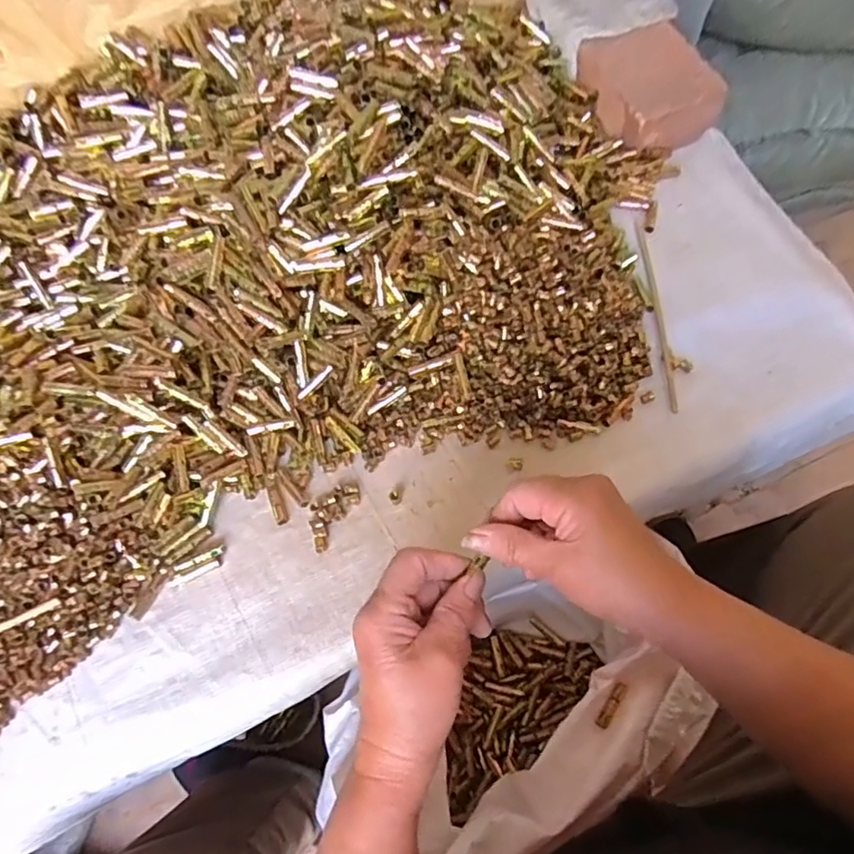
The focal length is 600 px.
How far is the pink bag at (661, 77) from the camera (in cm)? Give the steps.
Opposite edges: (578, 79), (724, 80)
Real span: about 15.7 cm
Apparent span = sqrt((724 - 578)^2 + (80 - 79)^2) = 146 px
Distance from the camera = focal length * real span / apparent span = 600 * 15.7 / 146 = 64.5 cm
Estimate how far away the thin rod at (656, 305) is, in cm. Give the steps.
Opposite edges: (638, 220), (677, 413)
Real span: about 19.1 cm
Apparent span = sqrt((677 - 638)^2 + (413 - 220)^2) = 197 px
Distance from the camera = focal length * real span / apparent span = 600 * 19.1 / 197 = 58.2 cm
